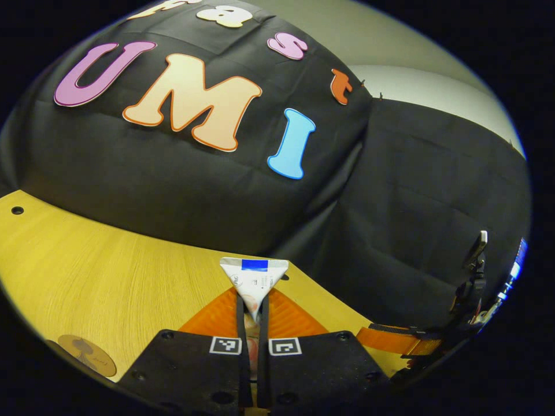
The distance between the lens and the point at x=177, y=289 is 29.5 centimetres.
The camera sees the point at x=185, y=128 at a depth of 40.7 centimetres.
Subtracting the depth of the point at x=213, y=133 from that of the point at x=406, y=265 gives 18.9 centimetres.
The point at x=185, y=128 and the point at x=177, y=289 sit about 44.4 centimetres from each other.
From where the picture was taken, the point at x=339, y=162 is about 76.2 centimetres away.
The point at x=343, y=182 lies at roughly 78.5 centimetres from the camera.
distance from the point at x=406, y=265 to the point at x=244, y=81 is roughly 101.3 centimetres
